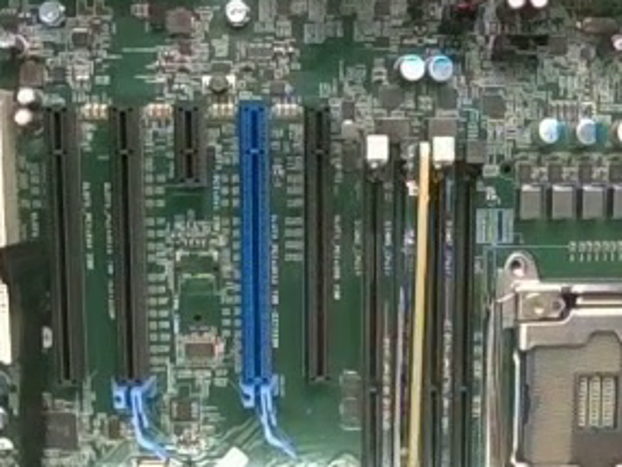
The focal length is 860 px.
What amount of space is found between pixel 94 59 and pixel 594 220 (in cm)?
17.5

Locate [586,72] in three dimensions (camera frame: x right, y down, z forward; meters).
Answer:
(0.092, -0.054, 0.284)

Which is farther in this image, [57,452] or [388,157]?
[57,452]

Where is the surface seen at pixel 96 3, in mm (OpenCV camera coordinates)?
(-69, -74, 279)

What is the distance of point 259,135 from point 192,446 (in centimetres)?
10.8

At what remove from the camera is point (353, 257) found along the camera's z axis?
0.288 m

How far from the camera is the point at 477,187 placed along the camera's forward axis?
0.939ft

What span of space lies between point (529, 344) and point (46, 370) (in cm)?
16.2

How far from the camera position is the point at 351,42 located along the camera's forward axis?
282 millimetres

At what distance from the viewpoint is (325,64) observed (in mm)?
282

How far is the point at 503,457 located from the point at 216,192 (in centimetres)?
13.4

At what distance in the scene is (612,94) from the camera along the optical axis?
0.285 m

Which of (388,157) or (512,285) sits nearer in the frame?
(388,157)

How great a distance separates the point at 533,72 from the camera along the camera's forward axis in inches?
11.15

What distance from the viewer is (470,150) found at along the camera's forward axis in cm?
26.7

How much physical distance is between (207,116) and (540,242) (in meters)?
0.119

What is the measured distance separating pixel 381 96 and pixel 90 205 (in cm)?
10.2

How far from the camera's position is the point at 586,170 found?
0.285 meters

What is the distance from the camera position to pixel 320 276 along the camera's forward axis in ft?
0.929

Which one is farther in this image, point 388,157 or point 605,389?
point 605,389

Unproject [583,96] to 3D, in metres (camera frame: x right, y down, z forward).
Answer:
(0.092, -0.046, 0.285)
